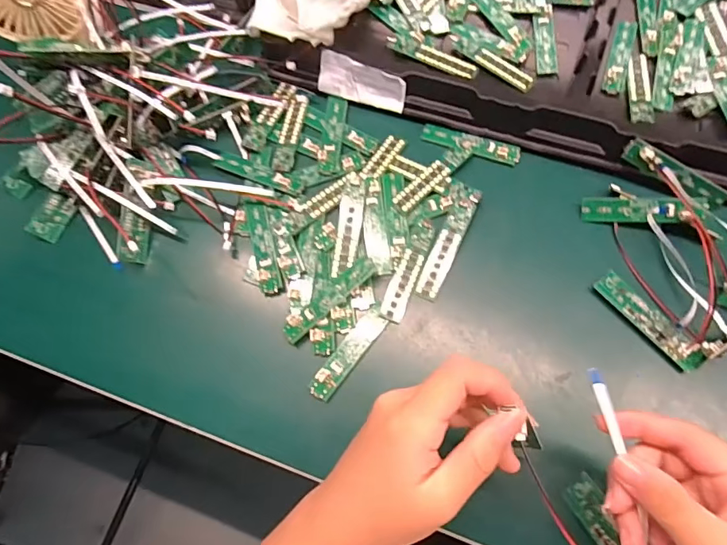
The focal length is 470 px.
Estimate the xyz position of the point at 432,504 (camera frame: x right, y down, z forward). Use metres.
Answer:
(0.031, 0.103, 0.204)

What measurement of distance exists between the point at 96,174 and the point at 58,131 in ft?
0.170

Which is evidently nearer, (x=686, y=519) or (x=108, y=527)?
(x=686, y=519)

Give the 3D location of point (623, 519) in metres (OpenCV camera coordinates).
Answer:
(0.128, 0.122, 0.220)

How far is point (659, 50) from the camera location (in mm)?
380

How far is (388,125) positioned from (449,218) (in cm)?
10.3

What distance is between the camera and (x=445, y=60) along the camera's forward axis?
40.3 cm

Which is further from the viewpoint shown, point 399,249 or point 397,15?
point 397,15

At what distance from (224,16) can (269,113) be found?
0.127 metres

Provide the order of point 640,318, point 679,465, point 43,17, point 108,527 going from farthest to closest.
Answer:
point 108,527, point 43,17, point 640,318, point 679,465

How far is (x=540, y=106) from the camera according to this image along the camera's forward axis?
0.352m

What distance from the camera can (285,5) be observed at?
0.371 meters

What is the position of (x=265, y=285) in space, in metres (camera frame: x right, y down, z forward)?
(-0.073, 0.010, 0.360)

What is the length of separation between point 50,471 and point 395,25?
1.149 m

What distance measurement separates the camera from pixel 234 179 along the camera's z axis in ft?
1.310

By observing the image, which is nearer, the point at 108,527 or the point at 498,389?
the point at 498,389

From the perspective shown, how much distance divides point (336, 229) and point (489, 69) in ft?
0.640

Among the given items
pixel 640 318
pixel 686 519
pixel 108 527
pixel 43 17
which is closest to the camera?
pixel 686 519

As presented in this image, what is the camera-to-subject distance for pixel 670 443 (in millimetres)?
216

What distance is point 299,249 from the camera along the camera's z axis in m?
0.368

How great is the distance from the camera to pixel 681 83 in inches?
14.35

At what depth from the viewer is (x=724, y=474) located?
20.0 cm
